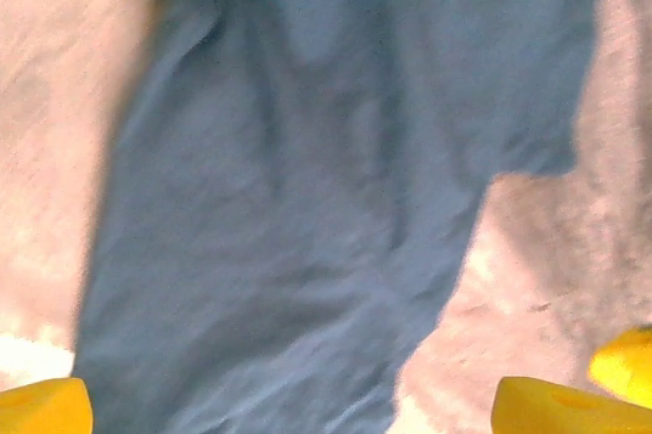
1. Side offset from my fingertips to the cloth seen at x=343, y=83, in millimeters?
Laterally, the cloth seen at x=343, y=83 lies away from the gripper tips by 25 mm right.
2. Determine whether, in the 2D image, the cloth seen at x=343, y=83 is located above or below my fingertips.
The cloth seen at x=343, y=83 appears above the fingertips in the 2D image.
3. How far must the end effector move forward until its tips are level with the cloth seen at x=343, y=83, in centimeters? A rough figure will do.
Along the tool axis, the cloth seen at x=343, y=83 sits beyond the tool tip by 16 cm.
